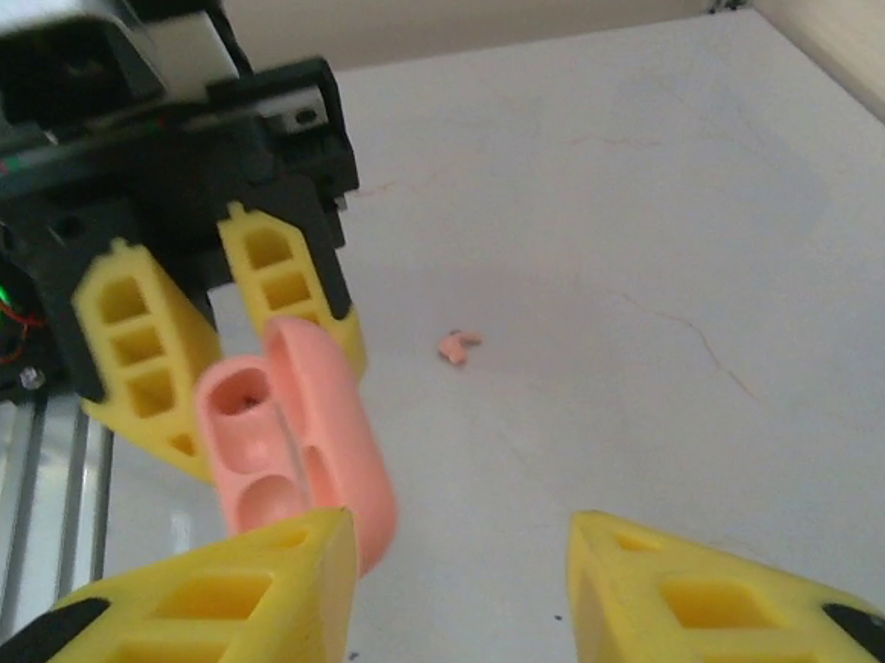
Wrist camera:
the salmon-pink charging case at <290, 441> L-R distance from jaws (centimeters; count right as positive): -4.0
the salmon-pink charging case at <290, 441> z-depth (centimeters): 13.8
